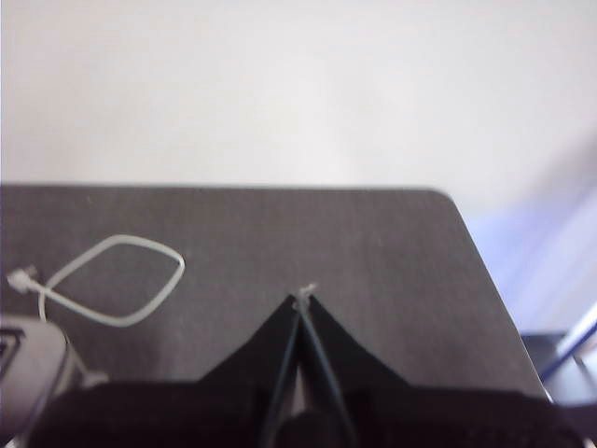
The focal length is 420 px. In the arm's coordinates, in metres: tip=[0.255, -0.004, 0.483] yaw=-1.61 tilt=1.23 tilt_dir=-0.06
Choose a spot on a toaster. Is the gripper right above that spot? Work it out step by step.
Toaster: pixel (29, 368)
Where the gripper would land: below the image
Offset right in the image ≈ -0.236 m
Offset up in the image ≈ 0.125 m
Image right, in the arm's axes = (cos(yaw), sin(yaw)) = (cos(-1.61), sin(-1.61)) = (-0.039, -0.999)
Image up, in the arm's axes = (-sin(yaw), cos(yaw)) = (0.999, -0.039)
Move = offset right × image right + offset up × image up = -0.236 × (-0.039, -0.999) + 0.125 × (0.999, -0.039) = (0.134, 0.231) m
Goal = tip + move = (0.255, -0.004) + (0.134, 0.231) = (0.389, 0.227) m
Distance to move = √(0.134² + 0.231²) = 0.267 m
Lined up (within 0.02 m)? 0.267 ≥ 0.02, so no
